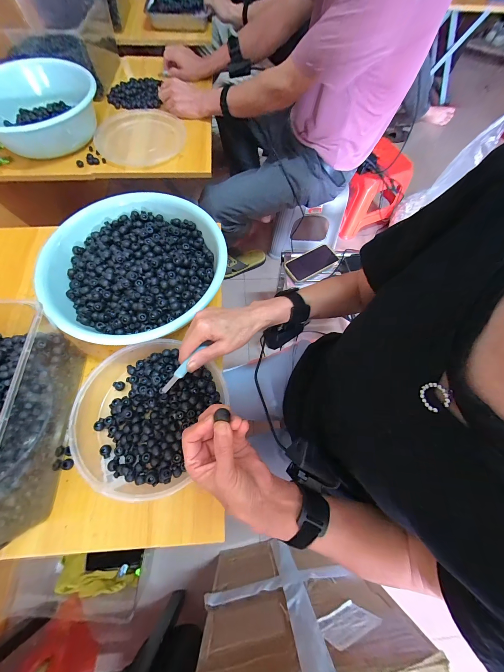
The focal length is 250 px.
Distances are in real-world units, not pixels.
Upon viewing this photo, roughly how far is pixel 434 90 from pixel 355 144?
5.596 feet

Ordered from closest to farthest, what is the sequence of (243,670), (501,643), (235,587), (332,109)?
(501,643), (243,670), (235,587), (332,109)

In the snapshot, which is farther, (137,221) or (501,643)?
(137,221)

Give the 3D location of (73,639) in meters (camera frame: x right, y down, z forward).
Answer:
(-0.473, 0.804, 0.660)

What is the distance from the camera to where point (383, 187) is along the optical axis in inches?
40.62

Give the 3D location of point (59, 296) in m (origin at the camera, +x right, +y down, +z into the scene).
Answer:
(-0.316, -0.065, 0.409)

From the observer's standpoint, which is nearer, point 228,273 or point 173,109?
point 173,109

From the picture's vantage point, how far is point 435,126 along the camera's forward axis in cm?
162.8

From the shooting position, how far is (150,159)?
0.644 meters

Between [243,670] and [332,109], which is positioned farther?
[332,109]

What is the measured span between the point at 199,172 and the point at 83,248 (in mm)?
370

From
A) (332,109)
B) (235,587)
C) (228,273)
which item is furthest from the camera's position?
(228,273)

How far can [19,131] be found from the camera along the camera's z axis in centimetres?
56.3

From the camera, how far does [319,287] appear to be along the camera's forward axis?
0.384 m

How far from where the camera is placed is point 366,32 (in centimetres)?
49.8

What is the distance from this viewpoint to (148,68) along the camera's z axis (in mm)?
886

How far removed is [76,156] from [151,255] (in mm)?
461

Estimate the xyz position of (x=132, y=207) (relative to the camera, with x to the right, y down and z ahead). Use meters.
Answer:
(-0.232, -0.250, 0.483)

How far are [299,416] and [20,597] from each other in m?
0.966

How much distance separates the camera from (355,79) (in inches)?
22.60

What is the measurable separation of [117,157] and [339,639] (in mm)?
1073

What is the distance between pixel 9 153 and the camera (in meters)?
0.631

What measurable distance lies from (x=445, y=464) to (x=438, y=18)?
861mm
